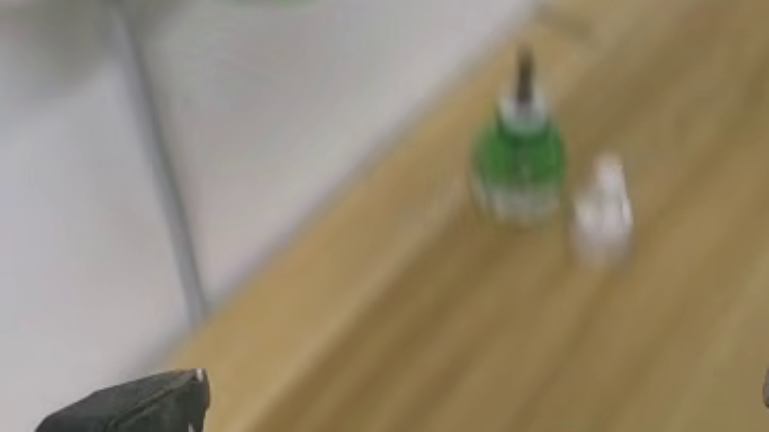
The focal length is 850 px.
Tell me how far into the scene the small green bottle at pixel [520, 153] sits, measured from the camera. Answer: 0.398 meters.
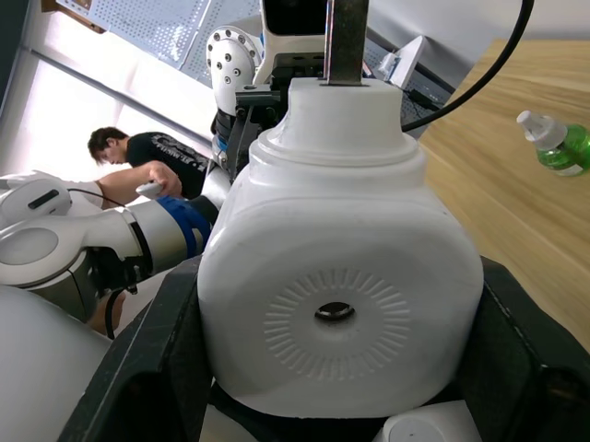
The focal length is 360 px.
Tell me how far into the scene the green bottle sits, measured from the camera. Answer: 0.349 meters.
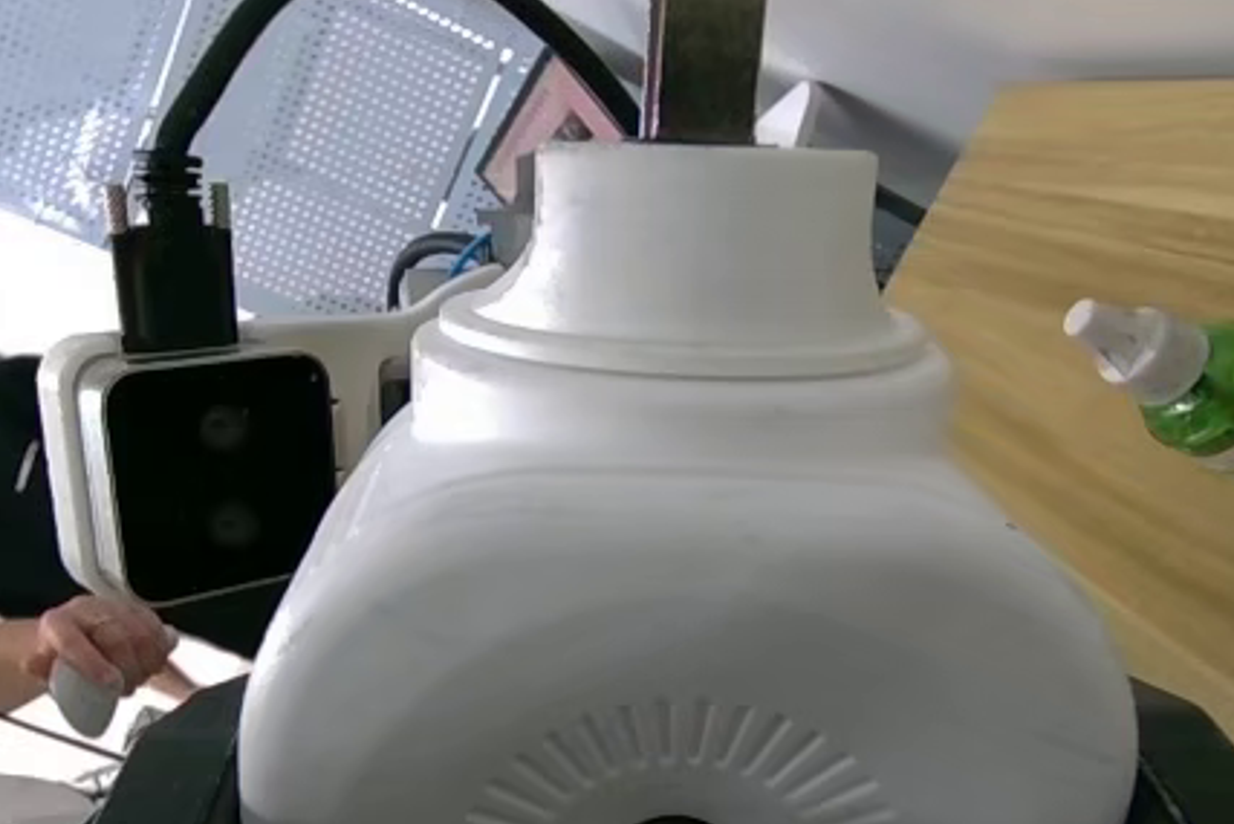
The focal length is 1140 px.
Tell me how far into the scene the green bottle sits, measured from the camera. Answer: 0.374 meters.
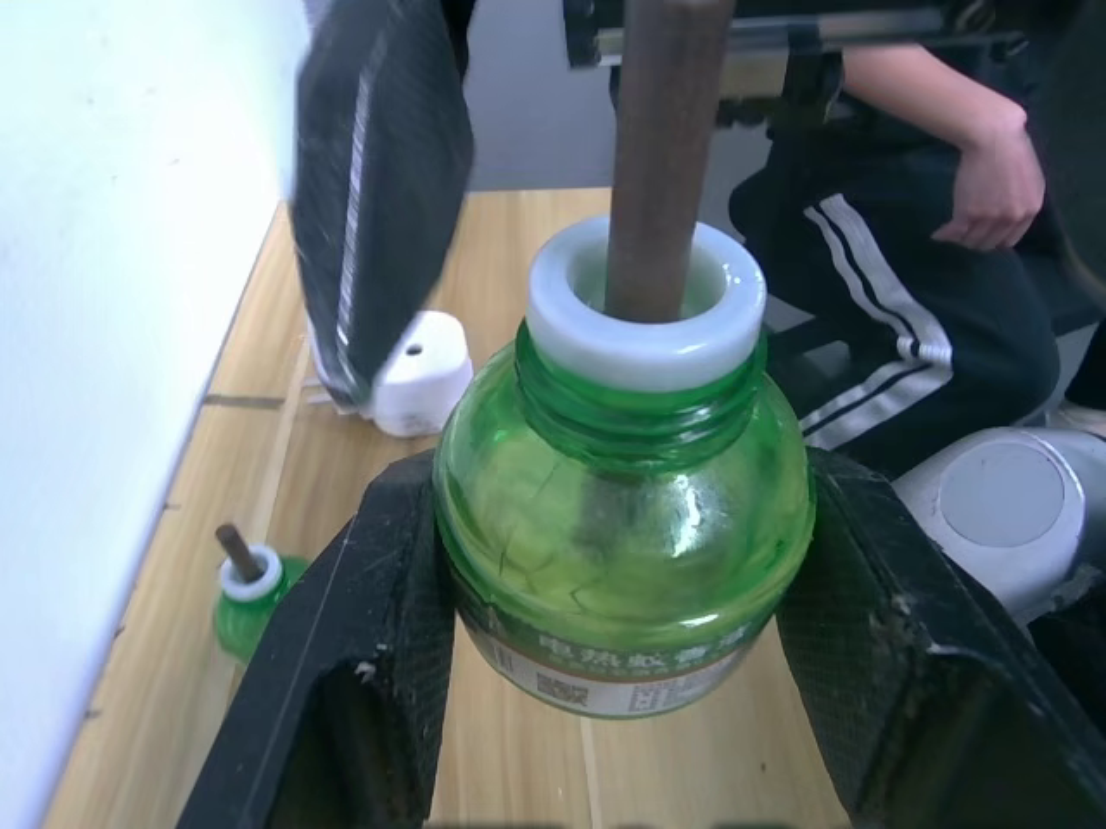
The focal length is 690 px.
Tell me how far into the scene the green bottle at pixel [624, 496] sits, measured from the camera. Answer: 0.063 meters.
